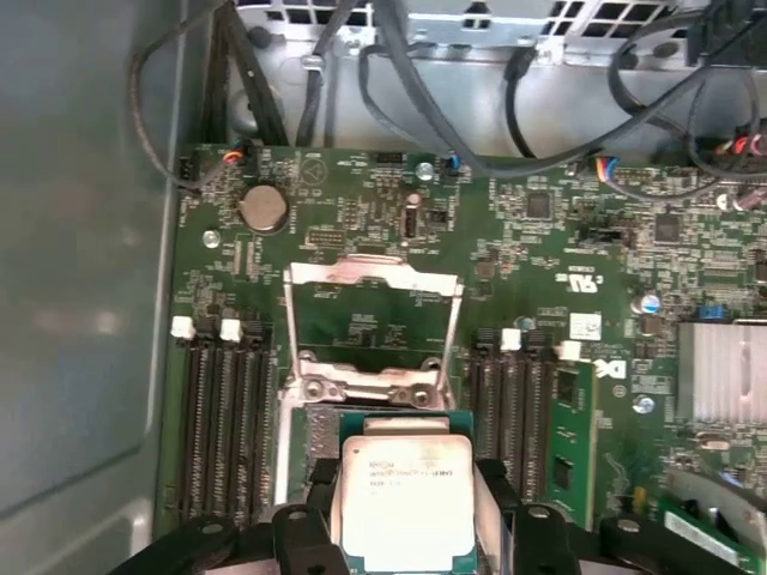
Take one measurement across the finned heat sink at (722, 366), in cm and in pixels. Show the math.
Real size ~ 4.1 cm
Edges: (721, 422), (723, 323)
Apparent size = sqrt((723 - 721)**2 + (422 - 323)**2) = 99 px
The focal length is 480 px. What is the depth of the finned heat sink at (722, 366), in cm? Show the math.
Depth = focal length * real size / apparent size = 480 * 4.1 / 99 = 19.9 cm
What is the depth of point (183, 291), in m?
0.213
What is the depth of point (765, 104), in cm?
20.9
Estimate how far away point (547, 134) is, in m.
0.229
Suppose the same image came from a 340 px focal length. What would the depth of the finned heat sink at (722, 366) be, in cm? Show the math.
Depth = focal length * real size / apparent size = 340 * 4.1 / 99 = 14.1 cm
